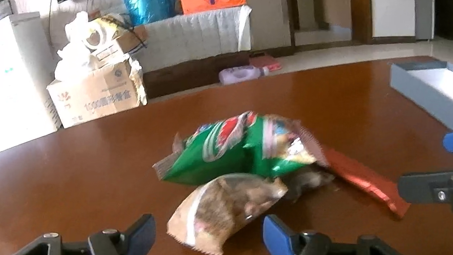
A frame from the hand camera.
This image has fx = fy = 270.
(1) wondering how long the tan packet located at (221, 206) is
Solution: 7.6 cm.
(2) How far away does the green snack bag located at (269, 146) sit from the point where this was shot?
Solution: 20.7 cm.
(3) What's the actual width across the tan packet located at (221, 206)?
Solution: 4.3 cm.
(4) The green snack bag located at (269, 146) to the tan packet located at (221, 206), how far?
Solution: 6.1 cm.
